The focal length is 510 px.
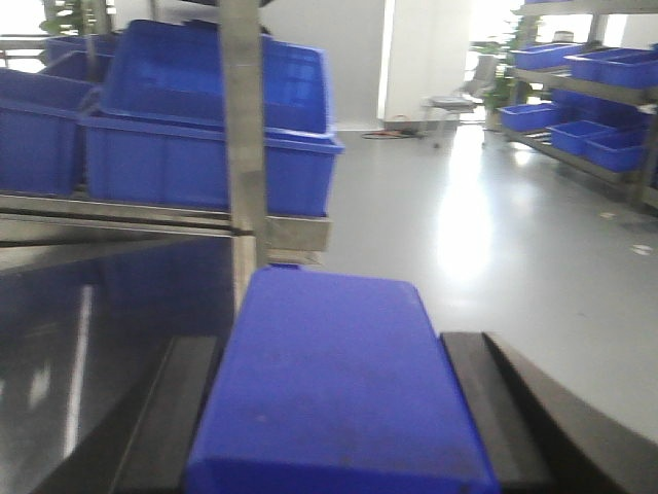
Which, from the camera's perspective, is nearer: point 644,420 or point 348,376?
point 348,376

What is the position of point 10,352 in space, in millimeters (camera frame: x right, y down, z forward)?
(-346, 133, 554)

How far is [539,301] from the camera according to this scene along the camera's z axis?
2.58m

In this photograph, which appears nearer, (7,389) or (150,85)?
(7,389)

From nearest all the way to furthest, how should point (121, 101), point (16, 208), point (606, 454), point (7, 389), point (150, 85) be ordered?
point (606, 454) → point (7, 389) → point (16, 208) → point (121, 101) → point (150, 85)

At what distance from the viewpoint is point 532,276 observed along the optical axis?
2.82 m

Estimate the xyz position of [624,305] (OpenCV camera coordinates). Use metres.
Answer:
(1.478, 0.377, 2.570)

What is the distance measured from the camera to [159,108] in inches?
42.65

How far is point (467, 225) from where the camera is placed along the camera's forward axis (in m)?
3.47

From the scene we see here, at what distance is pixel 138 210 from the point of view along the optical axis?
0.91m

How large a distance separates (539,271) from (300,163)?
2.34 m

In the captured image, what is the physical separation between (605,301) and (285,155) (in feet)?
7.59

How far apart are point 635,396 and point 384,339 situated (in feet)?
7.59

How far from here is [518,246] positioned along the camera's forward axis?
317.0cm

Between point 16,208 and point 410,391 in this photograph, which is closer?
point 410,391

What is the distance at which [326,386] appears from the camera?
0.09 meters

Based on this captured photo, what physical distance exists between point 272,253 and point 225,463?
0.89m

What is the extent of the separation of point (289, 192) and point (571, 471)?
878 millimetres

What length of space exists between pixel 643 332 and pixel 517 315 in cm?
54.9

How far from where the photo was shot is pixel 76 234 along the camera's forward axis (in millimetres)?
864

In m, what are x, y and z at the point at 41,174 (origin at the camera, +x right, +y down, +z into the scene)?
(-0.510, -0.099, 0.903)

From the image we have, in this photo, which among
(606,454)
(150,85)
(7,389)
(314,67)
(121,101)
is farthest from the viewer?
(314,67)

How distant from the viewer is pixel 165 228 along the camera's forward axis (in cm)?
89.5
